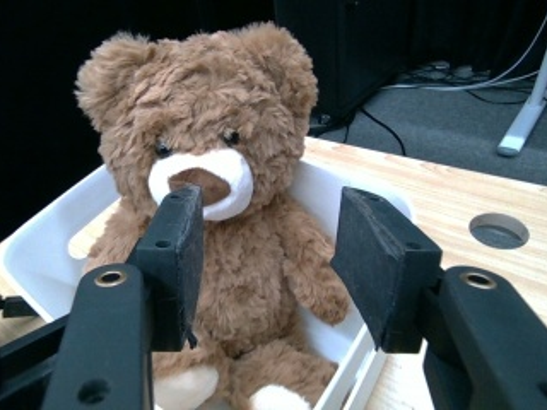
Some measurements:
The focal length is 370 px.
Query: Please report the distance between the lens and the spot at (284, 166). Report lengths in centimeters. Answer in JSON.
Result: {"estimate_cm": 23.9}
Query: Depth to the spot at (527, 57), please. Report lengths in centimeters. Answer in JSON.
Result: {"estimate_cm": 173.3}
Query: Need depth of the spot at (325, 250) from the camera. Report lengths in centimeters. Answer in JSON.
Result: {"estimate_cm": 27.3}
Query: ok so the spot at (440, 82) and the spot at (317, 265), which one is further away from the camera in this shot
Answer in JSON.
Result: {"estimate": "spot at (440, 82)"}
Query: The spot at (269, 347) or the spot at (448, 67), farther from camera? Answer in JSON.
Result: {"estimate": "spot at (448, 67)"}
